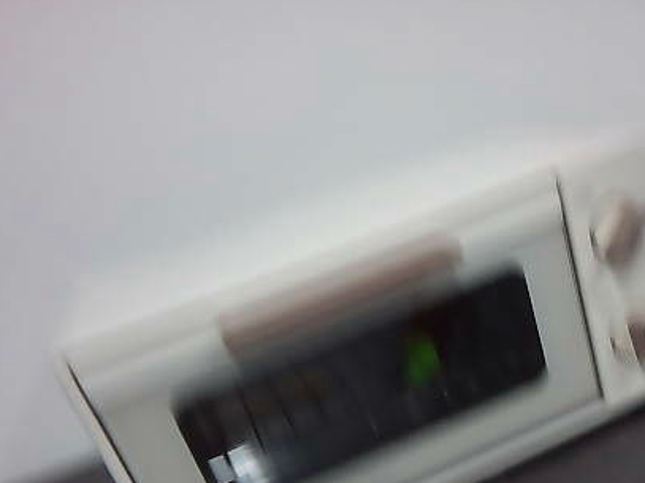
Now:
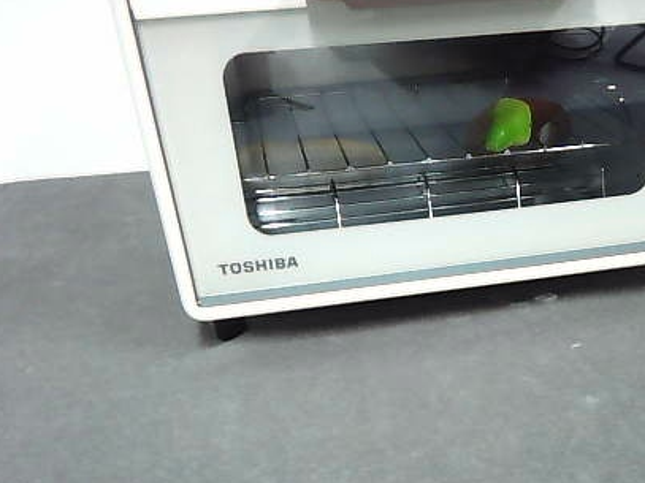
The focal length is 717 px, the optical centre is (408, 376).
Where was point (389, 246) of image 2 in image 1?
out of view
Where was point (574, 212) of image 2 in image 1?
[495, 410]
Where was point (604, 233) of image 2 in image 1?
[526, 417]
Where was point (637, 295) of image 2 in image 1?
[574, 454]
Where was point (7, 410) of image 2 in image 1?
out of view
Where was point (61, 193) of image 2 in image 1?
out of view
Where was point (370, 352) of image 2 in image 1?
out of view
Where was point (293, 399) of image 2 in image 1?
out of view
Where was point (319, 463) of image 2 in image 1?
out of view
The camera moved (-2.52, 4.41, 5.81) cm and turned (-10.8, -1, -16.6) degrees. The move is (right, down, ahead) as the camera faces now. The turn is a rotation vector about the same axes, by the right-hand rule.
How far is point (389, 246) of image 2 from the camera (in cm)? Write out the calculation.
Same point in image 1: out of view, so can't triangulate
Estimated depth ≈ 39.5 cm
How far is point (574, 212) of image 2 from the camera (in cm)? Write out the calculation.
Same point in image 1: (495, 410)
Lens distortion: small
Without the rotation = (495, 410) rotated by (10.8, 1, 16.6) degrees = (514, 302)
Shift in y = 302 - 212 = 90 px
Pixels from centre = 302 - 376 = -74 px
Depth = (focal length · move down - pixels from centre · move ahead) / shift = (717 · 4.41 - (-74) · 5.81) / 90 = (3161.97 - (-429.94)) / 90 = 3591.91 / 90 = 39.9 cm
